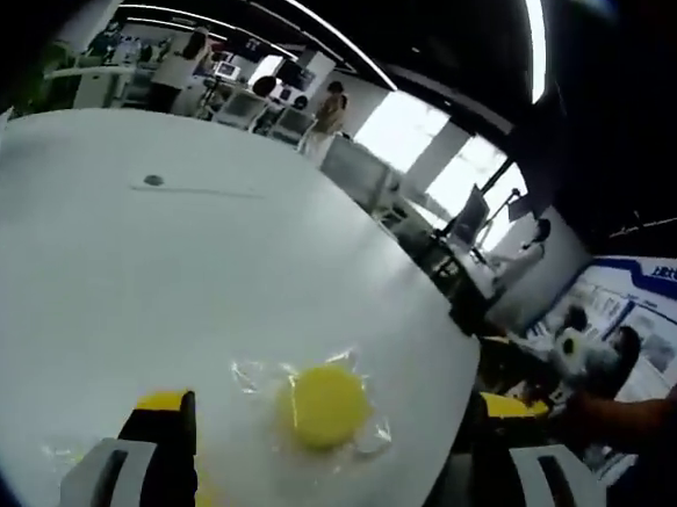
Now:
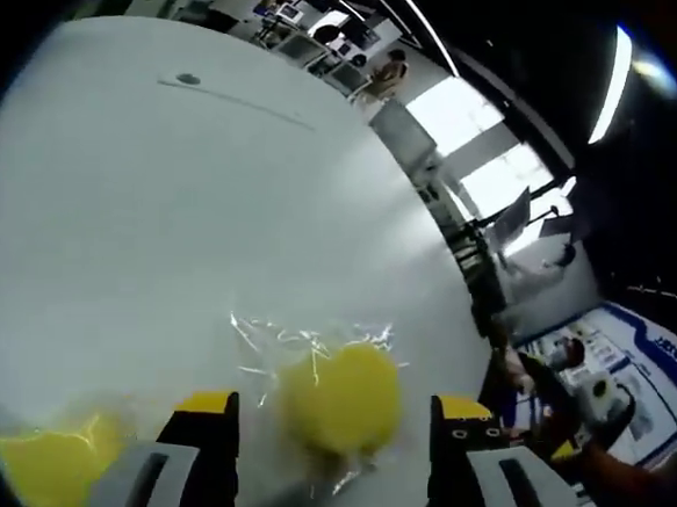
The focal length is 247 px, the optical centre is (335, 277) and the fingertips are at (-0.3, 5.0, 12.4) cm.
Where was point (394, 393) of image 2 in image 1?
[361, 397]
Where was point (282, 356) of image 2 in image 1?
[273, 385]
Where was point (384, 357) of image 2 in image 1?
[347, 371]
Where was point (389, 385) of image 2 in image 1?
[355, 392]
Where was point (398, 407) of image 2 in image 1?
[367, 407]
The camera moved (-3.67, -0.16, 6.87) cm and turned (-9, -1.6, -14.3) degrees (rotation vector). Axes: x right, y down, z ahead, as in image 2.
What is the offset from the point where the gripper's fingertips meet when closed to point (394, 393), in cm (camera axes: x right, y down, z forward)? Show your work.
Same point in image 1: (361, 397)
Lens distortion: too large to triangulate
Estimated depth ~ 14.8 cm
Right of the camera ~ 3.9 cm
Down from the camera ~ 7.8 cm
From the fingertips = (right, down, depth) - fingertips = (3.9, 7.8, 14.8) - (-0.3, 5.0, 12.4) = (4.2, 2.8, 2.4) cm
If I closed now, would that point be between the fingertips? no
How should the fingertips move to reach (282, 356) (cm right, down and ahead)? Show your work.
Same point in image 1: (273, 385)
Lens distortion: too large to triangulate
Estimated depth ~ 15.7 cm
Right of the camera ~ -3.5 cm
Down from the camera ~ 5.3 cm
From the fingertips = (right, down, depth) - fingertips = (-3.5, 5.3, 15.7) - (-0.3, 5.0, 12.4) = (-3.2, 0.3, 3.3) cm
If I closed now, would that point be between the fingertips? no
